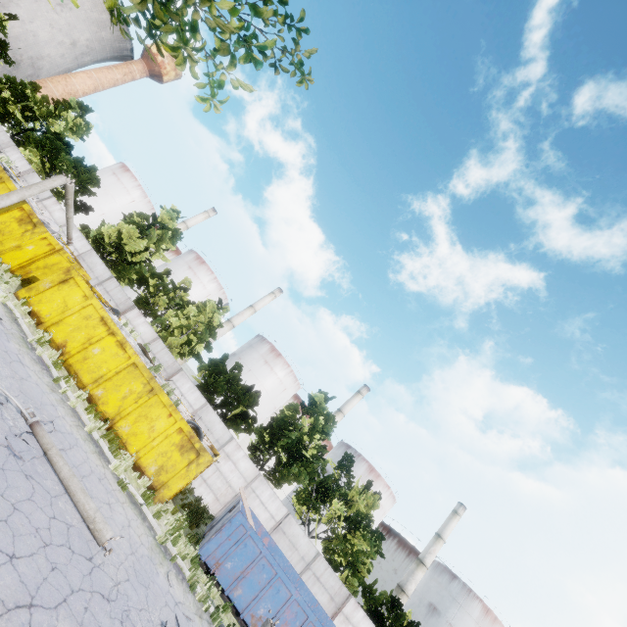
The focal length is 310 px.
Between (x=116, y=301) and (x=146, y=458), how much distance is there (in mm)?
13484

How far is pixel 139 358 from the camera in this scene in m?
14.5

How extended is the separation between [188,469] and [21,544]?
7.90 m

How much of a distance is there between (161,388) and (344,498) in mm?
19416

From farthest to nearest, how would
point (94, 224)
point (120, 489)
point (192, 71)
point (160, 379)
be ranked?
point (94, 224) > point (160, 379) > point (120, 489) > point (192, 71)

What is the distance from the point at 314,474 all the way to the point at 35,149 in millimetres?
38219

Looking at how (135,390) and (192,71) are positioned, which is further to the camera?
(135,390)

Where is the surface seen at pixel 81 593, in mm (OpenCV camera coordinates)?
(-4573, 5520, 6188)

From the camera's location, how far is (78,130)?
3133 cm

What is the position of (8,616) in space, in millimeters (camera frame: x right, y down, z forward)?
(-4517, 4488, 4641)

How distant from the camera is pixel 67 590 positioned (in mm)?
5918

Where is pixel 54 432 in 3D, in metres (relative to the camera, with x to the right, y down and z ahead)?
(-7.68, 3.53, 9.29)

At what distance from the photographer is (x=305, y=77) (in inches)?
140

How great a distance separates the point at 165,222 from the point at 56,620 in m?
27.9

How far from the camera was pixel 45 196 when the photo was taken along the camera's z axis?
24297 millimetres

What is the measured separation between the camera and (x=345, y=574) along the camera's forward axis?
2489cm

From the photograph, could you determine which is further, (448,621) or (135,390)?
(448,621)

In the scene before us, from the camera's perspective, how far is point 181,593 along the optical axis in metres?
9.75

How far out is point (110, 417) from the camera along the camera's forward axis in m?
13.4

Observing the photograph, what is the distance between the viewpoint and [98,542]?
7.63 meters

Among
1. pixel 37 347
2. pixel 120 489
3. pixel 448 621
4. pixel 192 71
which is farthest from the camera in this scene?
pixel 448 621

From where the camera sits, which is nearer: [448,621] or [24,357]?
[24,357]

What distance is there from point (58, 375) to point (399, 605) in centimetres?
2694
